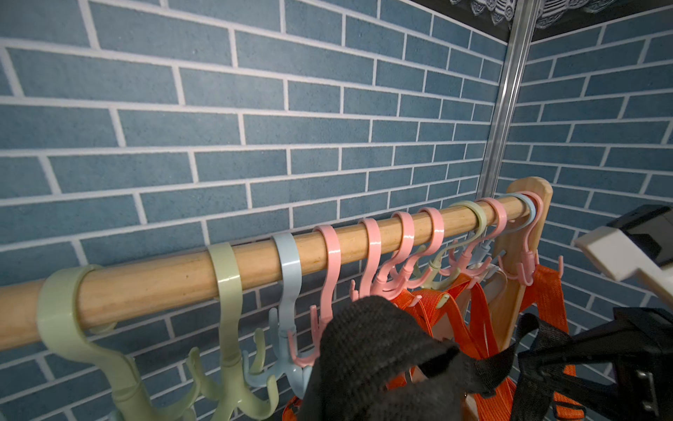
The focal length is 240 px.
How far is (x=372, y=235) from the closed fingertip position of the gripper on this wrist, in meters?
0.111

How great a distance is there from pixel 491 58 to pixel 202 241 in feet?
2.197

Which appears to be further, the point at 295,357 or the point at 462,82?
the point at 462,82

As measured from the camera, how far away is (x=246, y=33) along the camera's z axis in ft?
0.894

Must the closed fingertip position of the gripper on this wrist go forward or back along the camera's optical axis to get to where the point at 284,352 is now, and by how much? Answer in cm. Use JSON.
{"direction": "forward", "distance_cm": 10.5}

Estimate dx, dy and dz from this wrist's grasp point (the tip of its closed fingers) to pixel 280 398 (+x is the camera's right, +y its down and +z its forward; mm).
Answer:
(-98, 277, 382)

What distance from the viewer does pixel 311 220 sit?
40.0cm

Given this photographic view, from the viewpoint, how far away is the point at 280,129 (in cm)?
32.5

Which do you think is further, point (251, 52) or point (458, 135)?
point (458, 135)

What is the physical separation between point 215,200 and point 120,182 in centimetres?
9.5

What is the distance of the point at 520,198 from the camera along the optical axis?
0.287 m

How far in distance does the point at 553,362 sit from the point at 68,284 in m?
0.336

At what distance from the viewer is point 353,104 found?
37.2 cm

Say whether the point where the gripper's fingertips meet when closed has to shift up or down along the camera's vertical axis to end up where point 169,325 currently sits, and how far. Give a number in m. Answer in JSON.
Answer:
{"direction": "down", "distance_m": 0.080}

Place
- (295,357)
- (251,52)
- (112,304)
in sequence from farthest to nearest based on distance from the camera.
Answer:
(251,52)
(295,357)
(112,304)

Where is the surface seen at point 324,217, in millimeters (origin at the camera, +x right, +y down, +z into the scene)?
(-9, -12, 411)

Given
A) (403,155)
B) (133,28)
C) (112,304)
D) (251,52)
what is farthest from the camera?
(403,155)

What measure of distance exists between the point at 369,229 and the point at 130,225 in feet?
0.902

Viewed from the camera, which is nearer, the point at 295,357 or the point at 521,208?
the point at 295,357

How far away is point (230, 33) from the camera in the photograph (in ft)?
0.871

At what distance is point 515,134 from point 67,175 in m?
0.825

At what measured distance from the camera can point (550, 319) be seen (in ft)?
0.958

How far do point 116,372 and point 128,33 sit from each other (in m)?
0.276

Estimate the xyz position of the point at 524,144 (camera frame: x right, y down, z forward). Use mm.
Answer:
(479, -184, 575)

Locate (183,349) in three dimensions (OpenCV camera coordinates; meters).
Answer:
(-0.218, 0.173, 0.353)

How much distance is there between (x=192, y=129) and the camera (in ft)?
0.903

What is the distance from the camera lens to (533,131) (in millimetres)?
556
